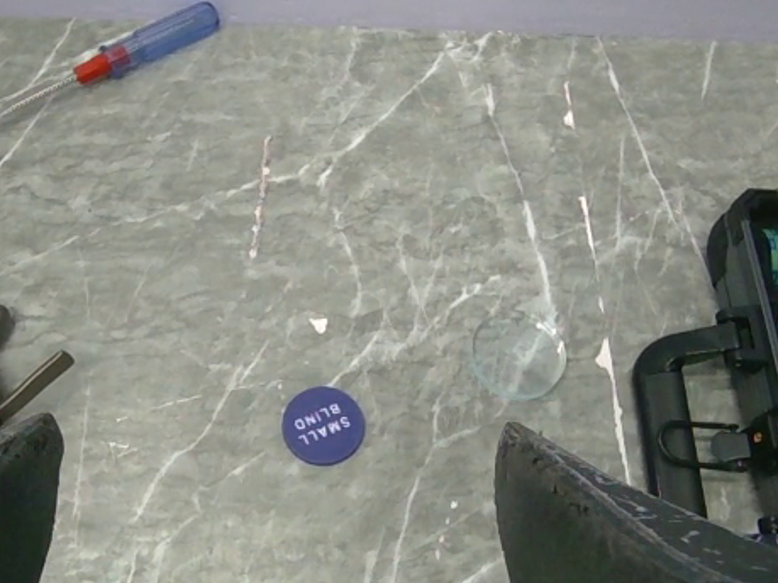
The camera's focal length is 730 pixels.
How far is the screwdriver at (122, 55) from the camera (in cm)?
55.5
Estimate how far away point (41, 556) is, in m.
0.138
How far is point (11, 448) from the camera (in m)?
0.124
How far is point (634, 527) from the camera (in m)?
0.090
